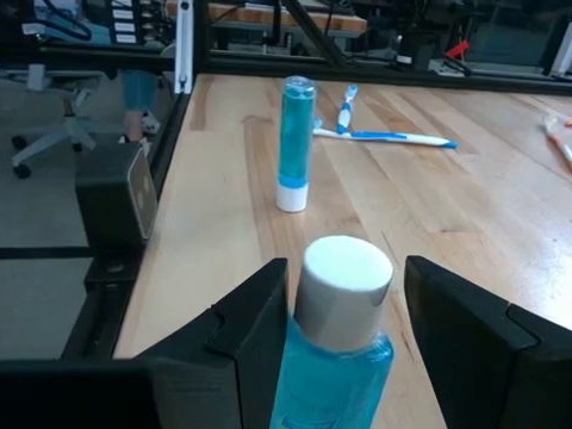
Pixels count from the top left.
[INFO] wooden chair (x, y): Not in view
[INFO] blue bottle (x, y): (341, 322)
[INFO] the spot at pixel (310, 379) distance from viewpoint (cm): 10
